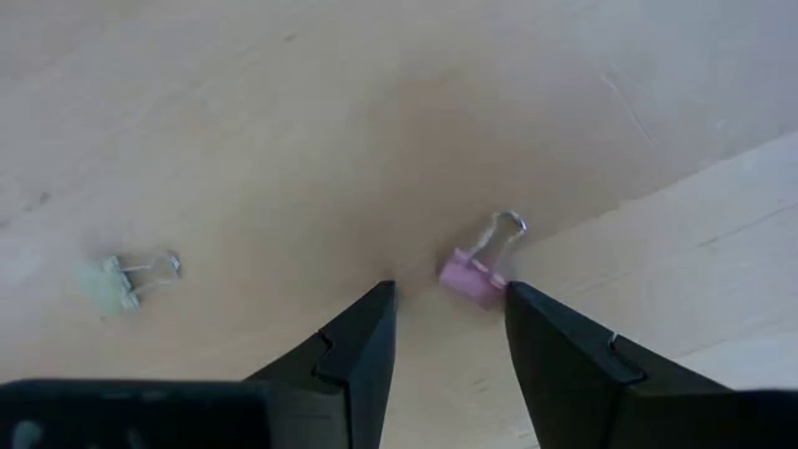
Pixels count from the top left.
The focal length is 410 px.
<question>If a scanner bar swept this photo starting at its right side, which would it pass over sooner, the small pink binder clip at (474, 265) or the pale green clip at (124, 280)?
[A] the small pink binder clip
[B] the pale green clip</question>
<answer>A</answer>
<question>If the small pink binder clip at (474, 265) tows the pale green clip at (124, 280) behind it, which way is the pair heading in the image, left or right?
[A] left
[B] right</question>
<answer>B</answer>
